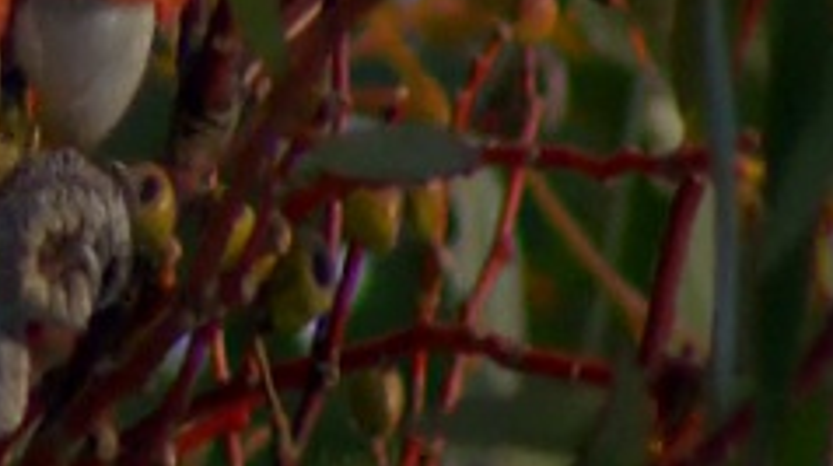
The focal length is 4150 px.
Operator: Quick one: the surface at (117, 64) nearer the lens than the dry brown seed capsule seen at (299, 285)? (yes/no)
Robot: No.
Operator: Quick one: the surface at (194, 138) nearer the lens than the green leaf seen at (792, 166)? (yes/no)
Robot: No.
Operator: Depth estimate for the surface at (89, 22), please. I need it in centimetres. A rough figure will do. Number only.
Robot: 68
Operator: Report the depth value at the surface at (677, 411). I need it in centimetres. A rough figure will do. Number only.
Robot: 51
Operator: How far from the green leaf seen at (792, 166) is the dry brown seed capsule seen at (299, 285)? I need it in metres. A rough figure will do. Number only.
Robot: 0.09
